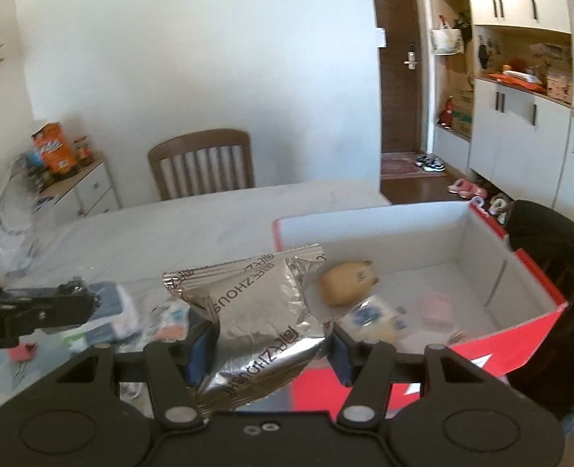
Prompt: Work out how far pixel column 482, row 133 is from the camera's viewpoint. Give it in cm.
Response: 196.3 centimeters

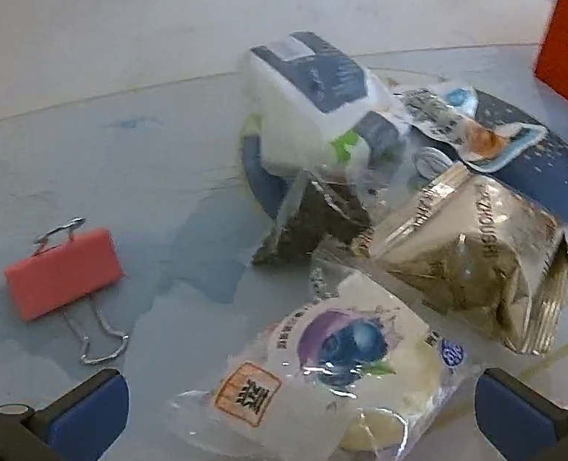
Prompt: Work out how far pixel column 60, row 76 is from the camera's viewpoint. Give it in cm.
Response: 38.4 centimeters

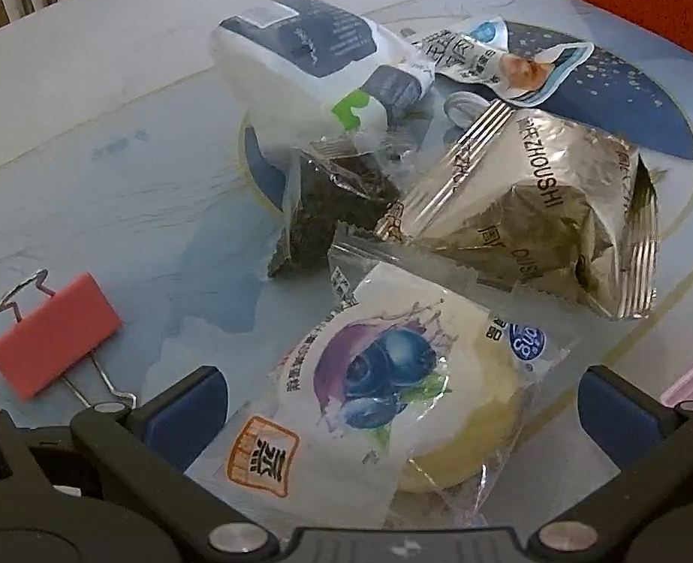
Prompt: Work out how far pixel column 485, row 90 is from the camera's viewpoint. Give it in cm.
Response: 28.4 centimeters

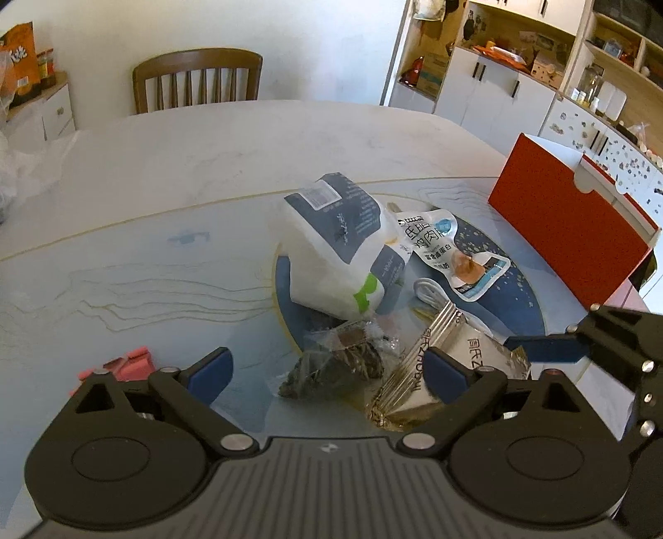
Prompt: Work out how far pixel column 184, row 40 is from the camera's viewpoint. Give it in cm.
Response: 73.8 centimeters

